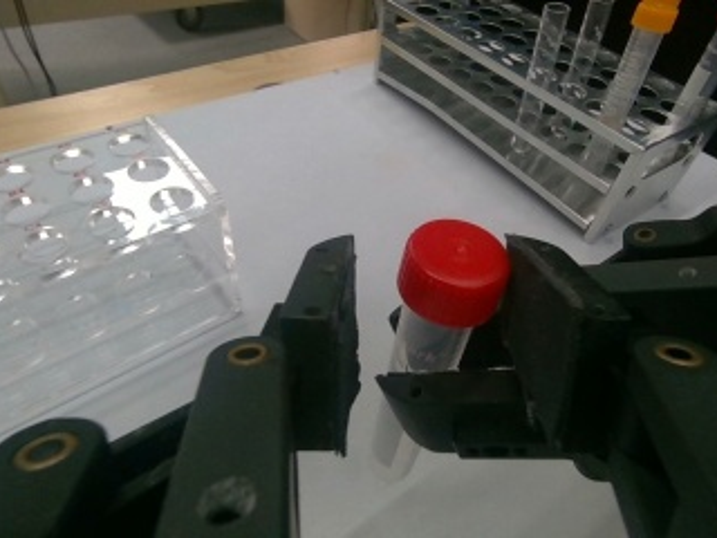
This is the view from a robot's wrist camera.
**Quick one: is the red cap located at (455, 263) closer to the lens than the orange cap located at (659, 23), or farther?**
Closer

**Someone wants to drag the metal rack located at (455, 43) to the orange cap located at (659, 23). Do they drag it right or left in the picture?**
Right

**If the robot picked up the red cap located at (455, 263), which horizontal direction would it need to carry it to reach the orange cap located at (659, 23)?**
Right

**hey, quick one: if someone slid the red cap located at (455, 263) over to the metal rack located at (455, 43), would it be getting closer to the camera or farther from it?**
Farther

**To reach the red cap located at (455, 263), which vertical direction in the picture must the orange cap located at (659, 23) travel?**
Down

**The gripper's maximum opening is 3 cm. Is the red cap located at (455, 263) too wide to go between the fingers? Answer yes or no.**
No

